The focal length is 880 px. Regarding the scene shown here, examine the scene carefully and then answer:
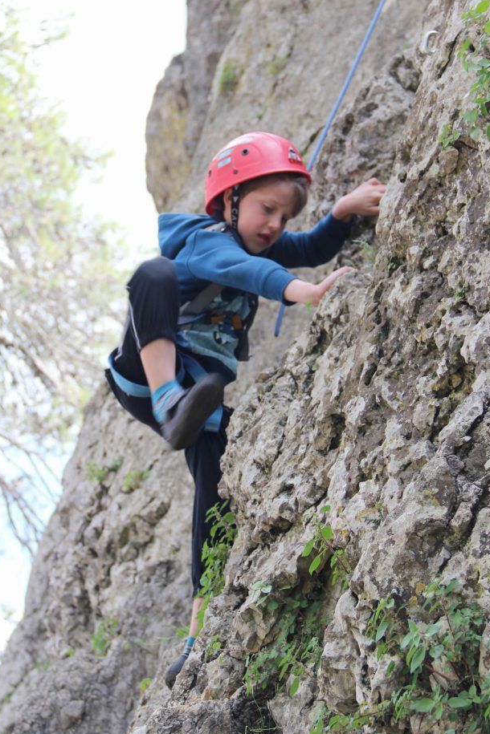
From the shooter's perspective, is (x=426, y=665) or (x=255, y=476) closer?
(x=426, y=665)

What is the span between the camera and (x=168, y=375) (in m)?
3.66

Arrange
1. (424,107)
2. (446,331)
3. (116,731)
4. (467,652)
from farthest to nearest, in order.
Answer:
(116,731) > (424,107) > (446,331) > (467,652)

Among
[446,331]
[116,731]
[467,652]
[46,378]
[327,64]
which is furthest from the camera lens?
[46,378]

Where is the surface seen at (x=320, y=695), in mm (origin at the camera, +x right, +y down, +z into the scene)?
(217, 951, 2545)

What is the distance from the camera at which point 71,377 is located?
1133 centimetres

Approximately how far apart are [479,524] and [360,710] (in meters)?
0.56

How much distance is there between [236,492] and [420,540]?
145 cm

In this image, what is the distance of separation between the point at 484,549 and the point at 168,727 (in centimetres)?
123

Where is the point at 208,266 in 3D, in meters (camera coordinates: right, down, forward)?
(-0.16, -0.44, 3.83)

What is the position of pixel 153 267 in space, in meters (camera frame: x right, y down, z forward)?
(-0.38, -0.42, 3.69)

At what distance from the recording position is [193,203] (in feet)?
24.8

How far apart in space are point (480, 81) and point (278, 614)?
188cm

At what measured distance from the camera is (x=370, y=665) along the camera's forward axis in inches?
88.5

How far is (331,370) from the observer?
11.2 ft

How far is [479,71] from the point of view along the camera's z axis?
9.29ft

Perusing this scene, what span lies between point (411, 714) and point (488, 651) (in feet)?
0.90

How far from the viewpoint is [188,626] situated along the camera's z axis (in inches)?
181

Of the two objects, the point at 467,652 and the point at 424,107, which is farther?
the point at 424,107

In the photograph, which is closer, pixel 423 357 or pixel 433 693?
pixel 433 693

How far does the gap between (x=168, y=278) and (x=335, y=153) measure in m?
1.59

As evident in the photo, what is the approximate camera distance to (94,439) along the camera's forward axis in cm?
689

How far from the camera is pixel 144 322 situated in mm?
3681
